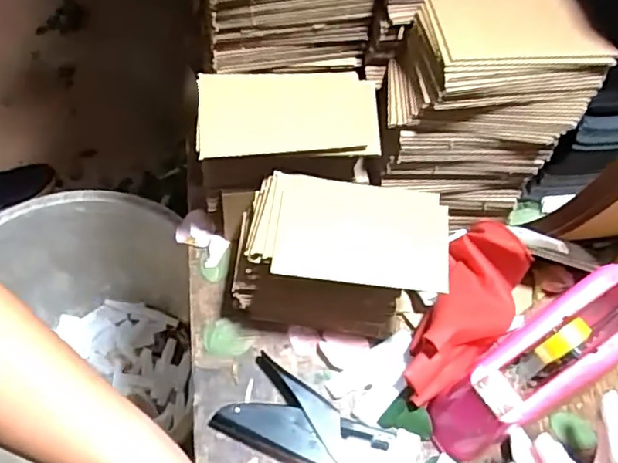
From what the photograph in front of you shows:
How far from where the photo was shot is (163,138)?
1604 mm

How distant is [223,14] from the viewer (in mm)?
477

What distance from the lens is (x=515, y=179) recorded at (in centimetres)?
55.7

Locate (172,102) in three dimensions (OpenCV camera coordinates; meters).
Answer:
(-0.377, -0.358, 1.624)

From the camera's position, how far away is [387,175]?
544 mm

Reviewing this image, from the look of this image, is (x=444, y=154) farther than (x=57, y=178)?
No

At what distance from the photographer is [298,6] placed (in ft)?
1.600

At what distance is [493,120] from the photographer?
1.606 feet

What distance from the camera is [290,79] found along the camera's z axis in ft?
1.757

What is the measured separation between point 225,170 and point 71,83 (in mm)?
1526

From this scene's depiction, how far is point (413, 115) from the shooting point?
1.601 feet

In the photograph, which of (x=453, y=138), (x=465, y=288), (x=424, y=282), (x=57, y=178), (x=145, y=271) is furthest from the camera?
(x=57, y=178)

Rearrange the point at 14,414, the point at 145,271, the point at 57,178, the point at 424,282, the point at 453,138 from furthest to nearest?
the point at 57,178, the point at 145,271, the point at 453,138, the point at 424,282, the point at 14,414

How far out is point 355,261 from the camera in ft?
1.525

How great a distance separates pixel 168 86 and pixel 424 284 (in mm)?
1350

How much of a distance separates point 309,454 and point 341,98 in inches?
12.47

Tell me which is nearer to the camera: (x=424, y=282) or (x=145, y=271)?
(x=424, y=282)

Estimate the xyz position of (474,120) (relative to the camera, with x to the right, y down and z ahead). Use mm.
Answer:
(137, -92, 487)

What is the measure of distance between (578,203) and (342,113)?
0.224m

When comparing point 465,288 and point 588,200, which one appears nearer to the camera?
point 588,200

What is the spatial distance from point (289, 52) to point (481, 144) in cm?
19.0

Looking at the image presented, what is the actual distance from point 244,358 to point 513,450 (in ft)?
0.825

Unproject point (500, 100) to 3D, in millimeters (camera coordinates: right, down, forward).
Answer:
(153, -105, 470)
